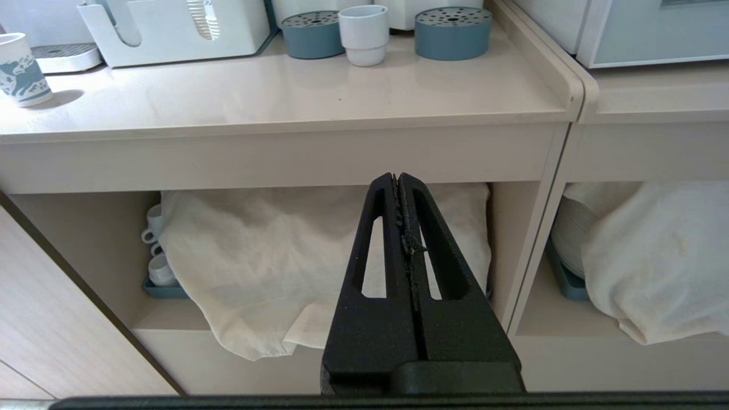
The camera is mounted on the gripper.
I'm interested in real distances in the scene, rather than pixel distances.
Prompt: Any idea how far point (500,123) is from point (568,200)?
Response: It's about 41.8 cm.

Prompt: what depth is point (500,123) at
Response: It's 43.2 cm away.

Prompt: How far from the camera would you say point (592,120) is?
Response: I'd say 41.9 cm.

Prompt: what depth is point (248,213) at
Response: Its depth is about 78.5 cm.

